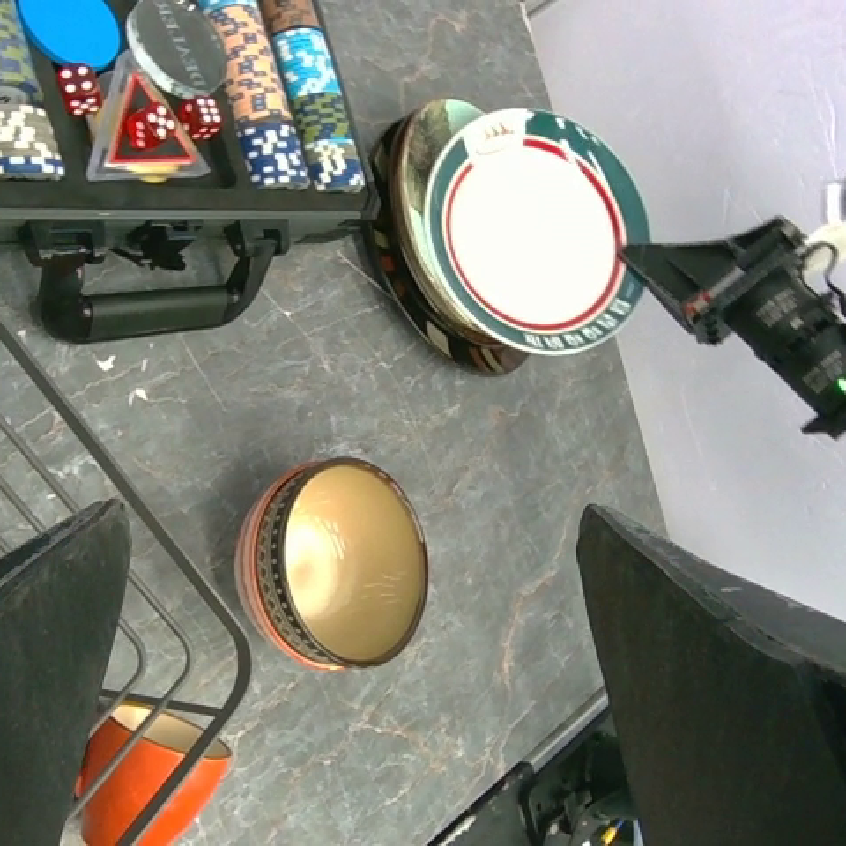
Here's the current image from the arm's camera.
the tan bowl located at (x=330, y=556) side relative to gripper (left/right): Left.
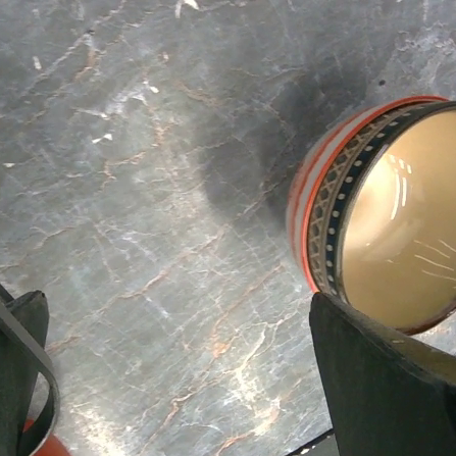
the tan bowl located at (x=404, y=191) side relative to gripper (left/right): Right.
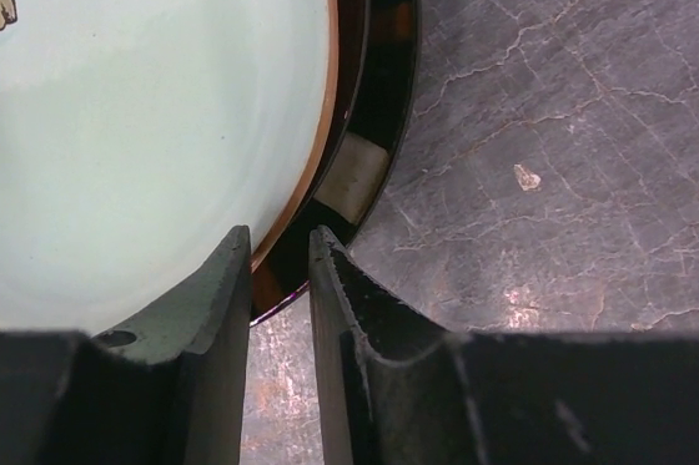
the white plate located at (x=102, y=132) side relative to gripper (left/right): Left.
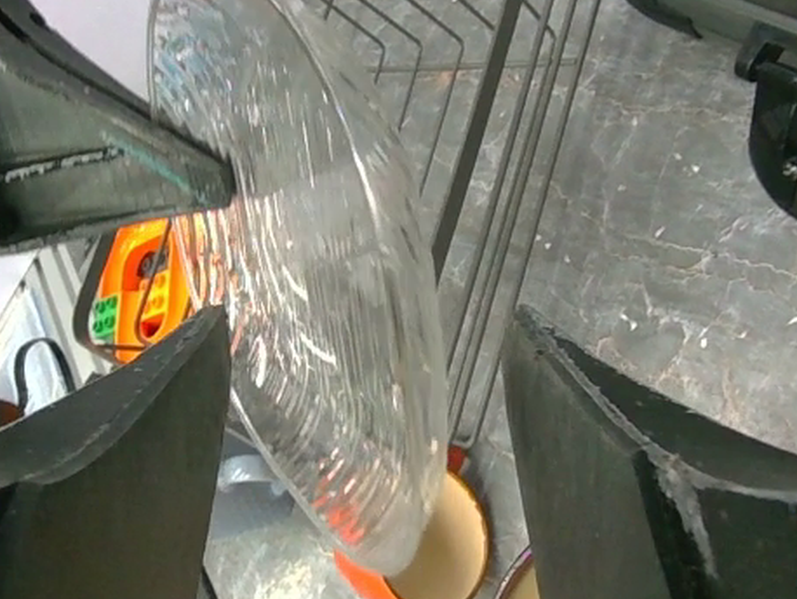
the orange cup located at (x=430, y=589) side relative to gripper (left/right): Right.
